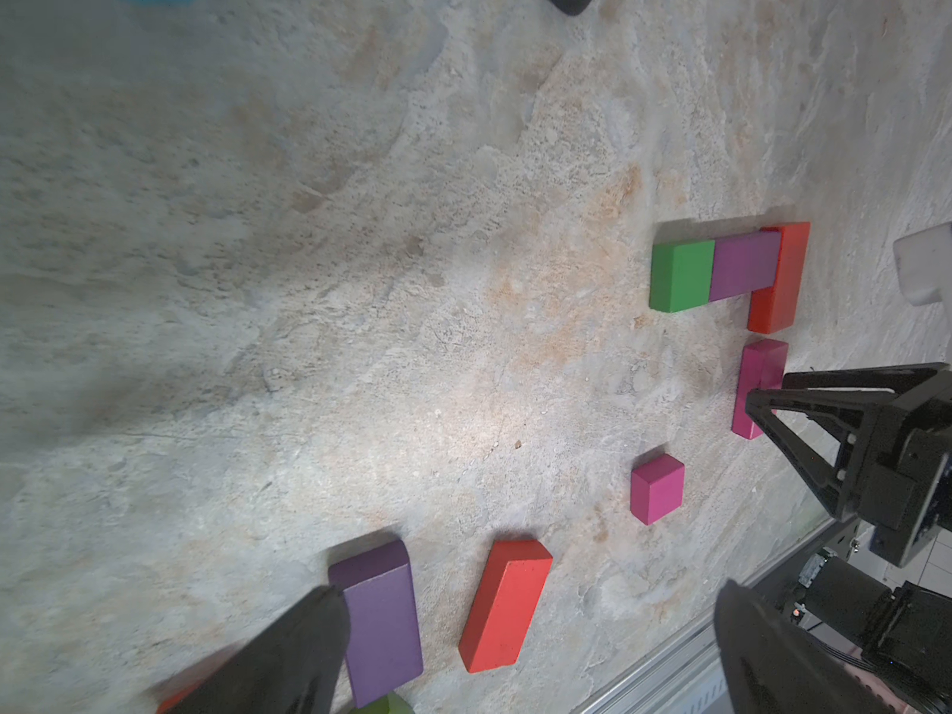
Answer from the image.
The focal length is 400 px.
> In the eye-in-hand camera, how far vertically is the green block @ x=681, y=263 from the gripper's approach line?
Around 4.6 cm up, I think.
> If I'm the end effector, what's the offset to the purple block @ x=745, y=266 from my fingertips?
Travel 11.4 cm right, 4.0 cm up and 15.3 cm forward.
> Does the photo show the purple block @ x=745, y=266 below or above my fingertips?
The purple block @ x=745, y=266 appears above the fingertips in the photo.
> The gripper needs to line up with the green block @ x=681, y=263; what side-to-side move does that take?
My estimate is 7.0 cm right.
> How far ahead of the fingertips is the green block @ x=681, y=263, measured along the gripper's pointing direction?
12.8 cm in the pointing direction.
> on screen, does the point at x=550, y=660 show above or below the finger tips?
The point at x=550, y=660 appears below the finger tips in the picture.
